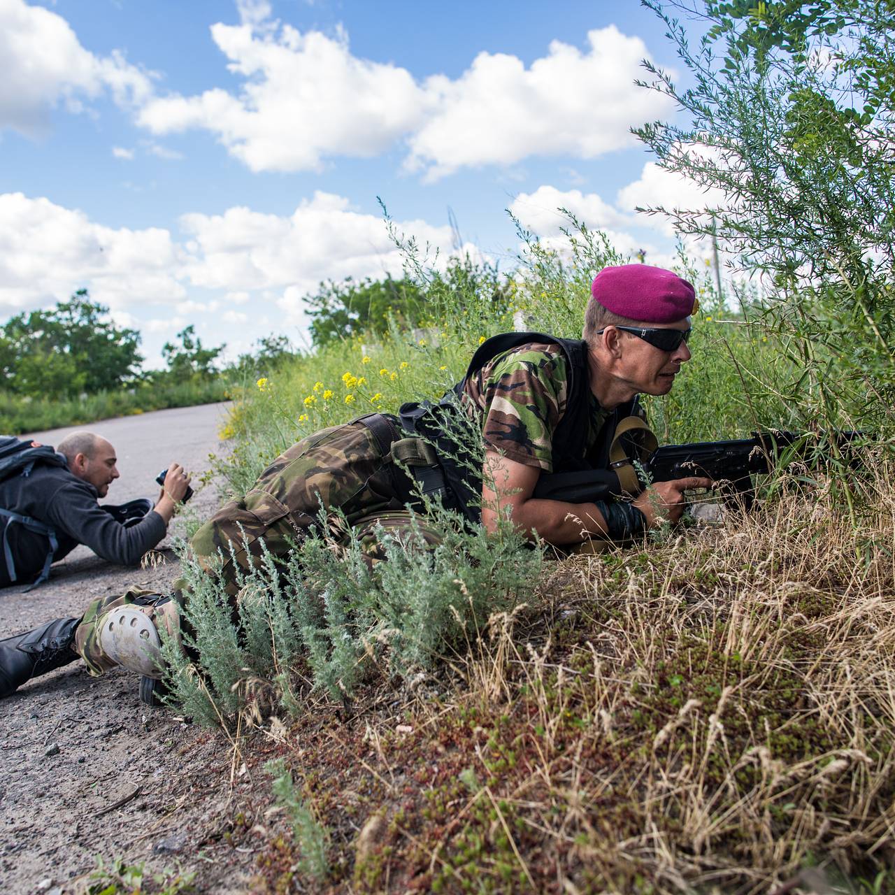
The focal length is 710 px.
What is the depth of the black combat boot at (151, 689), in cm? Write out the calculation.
Endpoints: (153, 677), (153, 707)
True size ≈ 11.9 cm
Size in the image = 707 - 677 = 30 px
Distance = focal length · true size / size in the image = 710 · 11.9 / 30 = 281.6 cm
